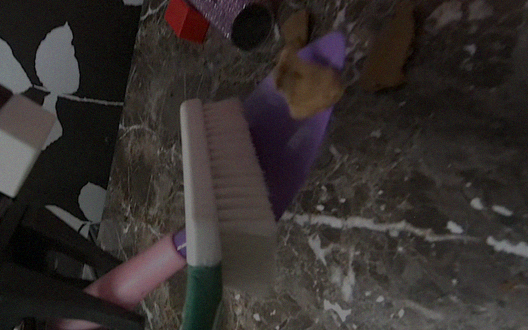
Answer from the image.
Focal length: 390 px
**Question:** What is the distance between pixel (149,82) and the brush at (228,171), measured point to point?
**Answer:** 0.422 m

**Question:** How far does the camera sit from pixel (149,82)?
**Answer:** 0.514 m

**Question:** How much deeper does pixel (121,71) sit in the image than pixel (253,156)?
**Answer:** 0.499 m

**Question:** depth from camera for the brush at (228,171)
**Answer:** 0.133 m

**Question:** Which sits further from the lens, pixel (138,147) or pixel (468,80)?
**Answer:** pixel (138,147)

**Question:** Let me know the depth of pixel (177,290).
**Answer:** 0.385 m

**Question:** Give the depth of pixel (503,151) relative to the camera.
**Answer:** 0.183 m

